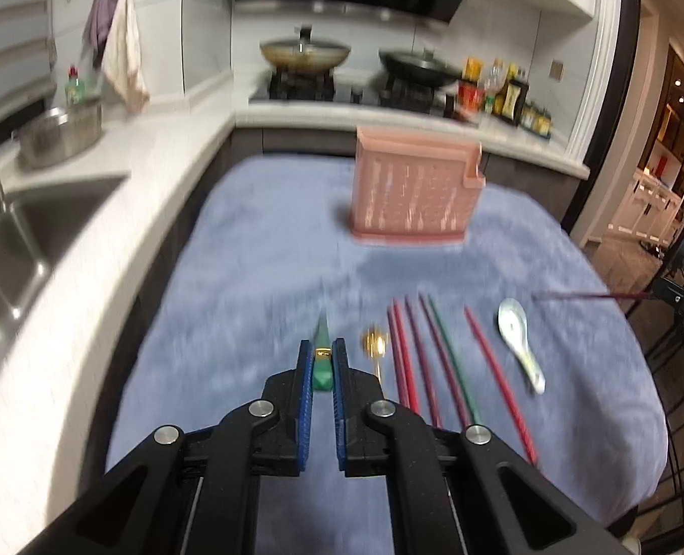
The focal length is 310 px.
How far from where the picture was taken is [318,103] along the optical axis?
2.682 ft

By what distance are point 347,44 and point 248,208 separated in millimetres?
1084

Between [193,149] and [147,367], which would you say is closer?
[147,367]

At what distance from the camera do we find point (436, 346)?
0.320 metres

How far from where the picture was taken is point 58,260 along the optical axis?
0.267 meters

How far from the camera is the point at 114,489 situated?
1.48 inches

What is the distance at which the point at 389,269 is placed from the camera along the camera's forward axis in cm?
40.0

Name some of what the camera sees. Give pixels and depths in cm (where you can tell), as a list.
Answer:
- gold spoon [375,344]: 30.6 cm
- blue mat [246,294]: 34.3 cm
- pink perforated utensil holder [415,198]: 40.0 cm
- green chopstick [322,344]
- steel bowl [60,133]
- white ceramic spoon [518,339]: 32.7 cm

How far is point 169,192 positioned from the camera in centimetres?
39.7

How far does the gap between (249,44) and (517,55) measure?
1.301 m

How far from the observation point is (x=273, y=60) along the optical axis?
81.6 cm

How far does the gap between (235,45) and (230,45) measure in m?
0.025

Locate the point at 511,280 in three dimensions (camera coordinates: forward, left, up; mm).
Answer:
(404, -248, -6)

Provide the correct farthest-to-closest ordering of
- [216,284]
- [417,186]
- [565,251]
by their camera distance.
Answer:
1. [565,251]
2. [417,186]
3. [216,284]

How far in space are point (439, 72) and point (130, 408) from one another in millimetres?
1151

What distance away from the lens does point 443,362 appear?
1.005ft

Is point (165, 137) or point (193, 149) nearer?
point (193, 149)

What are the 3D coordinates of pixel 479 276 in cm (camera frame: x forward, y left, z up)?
(40.5, -19.2, 0.0)
